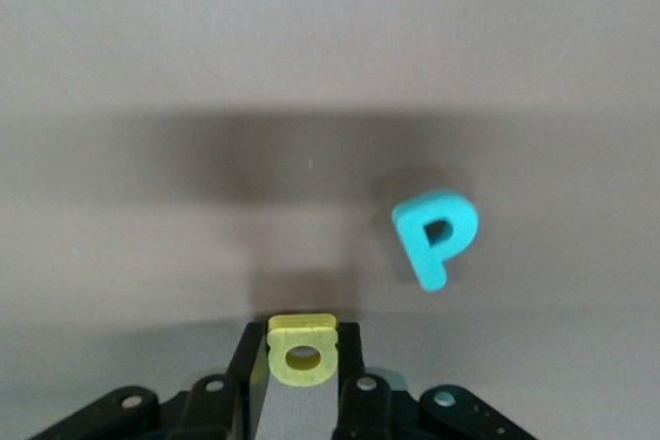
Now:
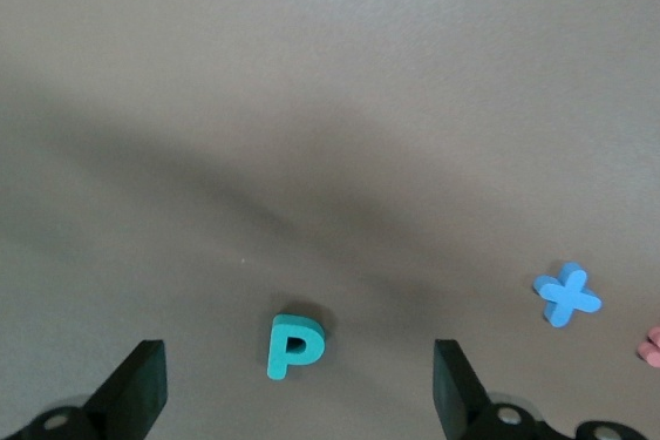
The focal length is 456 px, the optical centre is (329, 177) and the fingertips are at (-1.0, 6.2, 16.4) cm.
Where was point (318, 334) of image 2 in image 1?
[458, 202]
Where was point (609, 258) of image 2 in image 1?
out of view
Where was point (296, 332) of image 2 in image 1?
[429, 215]
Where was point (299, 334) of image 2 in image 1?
[435, 216]
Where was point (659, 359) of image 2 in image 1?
out of view
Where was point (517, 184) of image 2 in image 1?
out of view
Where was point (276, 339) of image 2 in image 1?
[409, 237]
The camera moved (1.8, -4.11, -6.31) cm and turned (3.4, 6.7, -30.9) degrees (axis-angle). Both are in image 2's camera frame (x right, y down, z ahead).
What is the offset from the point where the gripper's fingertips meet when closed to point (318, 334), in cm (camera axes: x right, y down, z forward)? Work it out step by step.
Same point in image 1: (458, 202)
Lens distortion: small
With the camera's turn undone = (458, 202) rotated by (-3.4, -6.7, 30.9) degrees = (368, 275)
Shift in y = 275 - 334 = -59 px
Pixels from centre = 275 - 177 = 98 px
Depth = (focal length * move down - pixels from centre * move ahead) / shift = (456 * (-4.11) - 98 * (-6.31)) / (-59) = (-1874.16 - (-618.38)) / (-59) = -1255.78 / (-59) = 21.3 cm
Right of the camera = (x - centre x) * depth / focal length = (318 - 329) * 21.3 / 456 = -0.5 cm
Down from the camera = (y - centre y) * depth / focal length = (334 - 177) * 21.3 / 456 = 7.3 cm
Offset = (right, down, depth) - fingertips = (-0.5, 7.3, 21.3) - (-1.0, 6.2, 16.4) = (0.5, 1.1, 4.9) cm
Would the fingertips close on that exact spot? no
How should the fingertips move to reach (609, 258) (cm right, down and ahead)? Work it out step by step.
Same point in image 1: out of view, so can't triangulate
Depth by eye: about 20.5 cm
Right of the camera = (x - centre x) * depth / focal length = (609 - 329) * 20.5 / 456 = 12.6 cm
Down from the camera = (y - centre y) * depth / focal length = (258 - 177) * 20.5 / 456 = 3.6 cm
Offset = (right, down, depth) - fingertips = (12.6, 3.6, 20.5) - (-1.0, 6.2, 16.4) = (13.6, -2.6, 4.1) cm
Would the fingertips close on that exact spot? no
